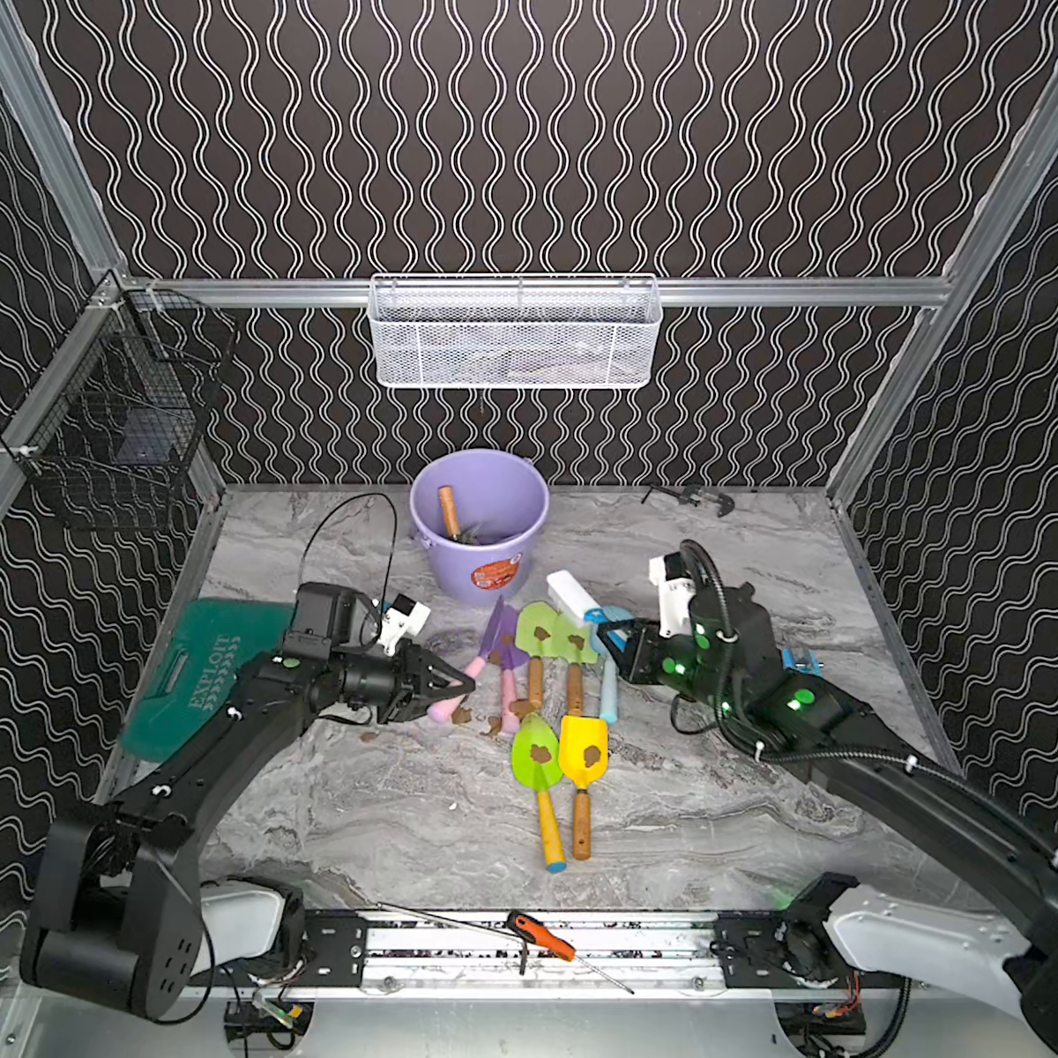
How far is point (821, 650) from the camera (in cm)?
102.3
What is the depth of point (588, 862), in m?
0.816
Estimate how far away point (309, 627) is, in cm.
68.0
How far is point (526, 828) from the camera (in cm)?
85.1
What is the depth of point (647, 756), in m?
0.915
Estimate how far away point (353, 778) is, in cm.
89.4
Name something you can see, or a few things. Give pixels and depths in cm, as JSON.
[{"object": "lime front trowel wooden handle", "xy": [447, 503], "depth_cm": 104.0}, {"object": "yellow square trowel", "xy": [583, 740], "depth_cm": 91.5}, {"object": "green plastic tool case", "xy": [202, 665], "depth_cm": 94.0}]
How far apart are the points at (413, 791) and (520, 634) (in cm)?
27.8
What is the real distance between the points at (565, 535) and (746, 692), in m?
0.611
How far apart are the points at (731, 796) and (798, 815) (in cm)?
8.6
